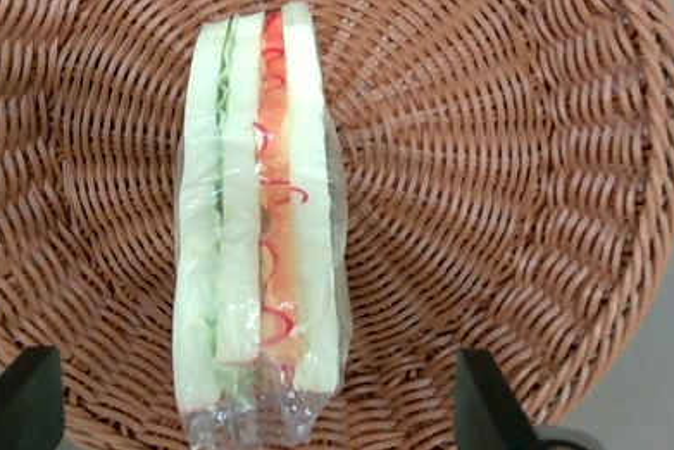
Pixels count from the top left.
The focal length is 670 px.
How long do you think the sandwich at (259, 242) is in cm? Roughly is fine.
That's around 15 centimeters.
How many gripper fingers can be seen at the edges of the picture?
Two.
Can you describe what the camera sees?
A sandwich in clear plastic wrap lies in a round, brown woven basket. The sandwich has pale bread with green and orange-red layers showing between the slices. Dark gripper fingers show at the lower left and lower right, and a plain grey surface is visible beyond the basket.
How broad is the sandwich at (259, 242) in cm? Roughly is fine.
Approximately 5 centimeters.
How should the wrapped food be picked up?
Gently by its sides, without squashing it.
